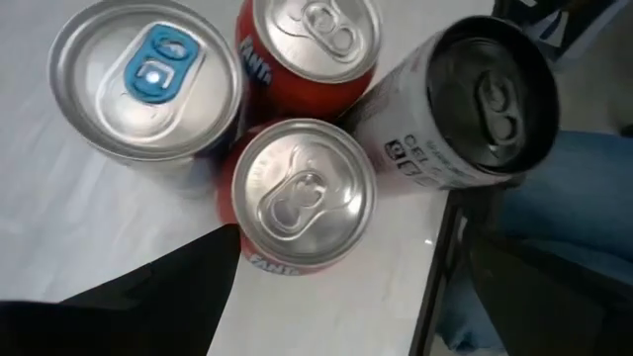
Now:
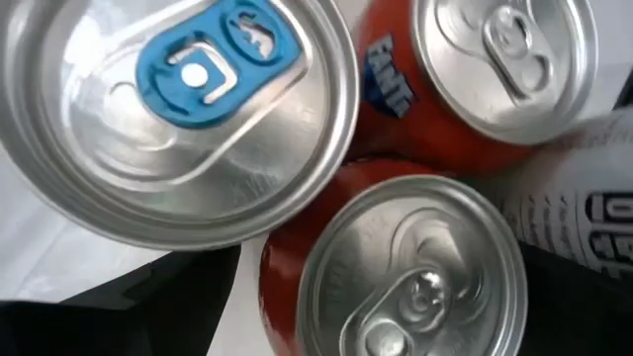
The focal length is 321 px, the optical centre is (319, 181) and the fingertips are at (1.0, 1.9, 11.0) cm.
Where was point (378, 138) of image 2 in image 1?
[267, 104]
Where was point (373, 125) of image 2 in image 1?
[258, 95]
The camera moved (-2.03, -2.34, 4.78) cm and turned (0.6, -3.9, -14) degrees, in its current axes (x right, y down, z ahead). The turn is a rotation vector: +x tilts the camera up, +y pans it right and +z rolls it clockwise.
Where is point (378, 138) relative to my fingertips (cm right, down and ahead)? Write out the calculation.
In image 1: (267, 104)
Lens distortion: small
With the camera's turn undone = (267, 104) rotated by (-0.6, 3.9, 14) degrees = (309, 100)
Shift in x = 309 - 378 = -69 px
Pixels from centre = 309 - 319 = -10 px
Depth = (focal length × move right - pixels from centre × move ahead) / shift = (321 × (-2.03) - (-10) × 4.78) / (-69) = (-651.63 - (-47.8)) / (-69) = -603.83 / (-69) = 8.8 cm
Right of the camera = (x - centre x) × depth / focal length = (378 - 319) × 8.8 / 321 = 1.6 cm
Down from the camera = (y - centre y) × depth / focal length = (138 - 181) × 8.8 / 321 = -1.2 cm
Offset = (right, down, depth) - fingertips = (1.6, -1.2, 8.8) - (1.0, 1.9, 11.0) = (0.6, -3.1, -2.2) cm
If I closed now, would that point be between the fingertips? no
